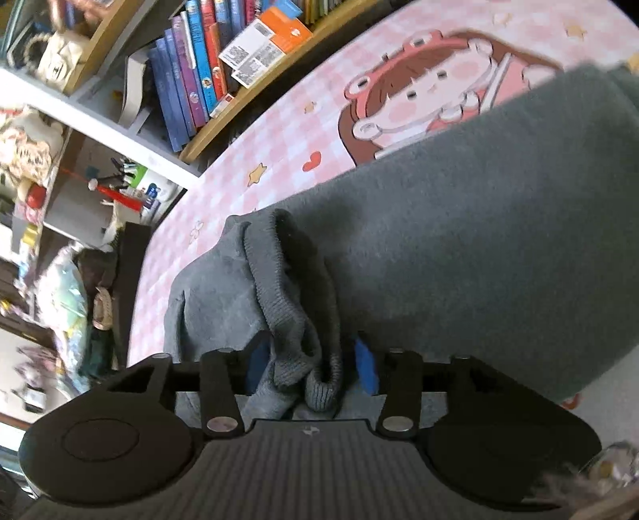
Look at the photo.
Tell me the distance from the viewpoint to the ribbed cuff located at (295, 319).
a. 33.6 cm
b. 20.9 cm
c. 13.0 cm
c
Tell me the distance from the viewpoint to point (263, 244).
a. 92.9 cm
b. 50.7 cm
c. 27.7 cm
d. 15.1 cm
d
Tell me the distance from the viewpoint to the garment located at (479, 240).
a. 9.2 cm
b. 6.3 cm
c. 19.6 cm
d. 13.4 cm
d
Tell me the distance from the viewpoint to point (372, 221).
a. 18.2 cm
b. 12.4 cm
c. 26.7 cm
a
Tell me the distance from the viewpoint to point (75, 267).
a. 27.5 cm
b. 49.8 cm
b
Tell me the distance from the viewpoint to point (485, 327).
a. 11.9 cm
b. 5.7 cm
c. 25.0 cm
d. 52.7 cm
a
